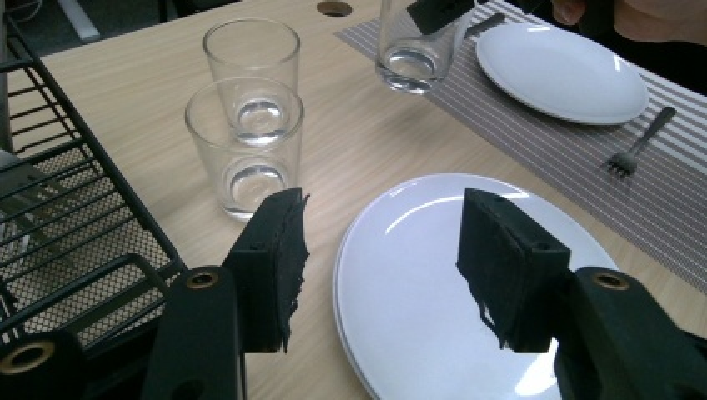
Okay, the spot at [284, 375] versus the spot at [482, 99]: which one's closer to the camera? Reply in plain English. The spot at [284, 375] is closer to the camera.
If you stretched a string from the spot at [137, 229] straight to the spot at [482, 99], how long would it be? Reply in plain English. Around 36.1 cm.
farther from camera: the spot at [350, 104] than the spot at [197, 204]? yep
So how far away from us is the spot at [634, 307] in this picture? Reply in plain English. About 6.1 cm.
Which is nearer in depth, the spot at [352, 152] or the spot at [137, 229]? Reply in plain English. The closer one is the spot at [137, 229].
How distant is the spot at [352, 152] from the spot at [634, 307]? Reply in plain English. Around 28.6 cm.
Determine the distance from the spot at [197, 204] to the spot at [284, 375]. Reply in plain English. 14.7 cm
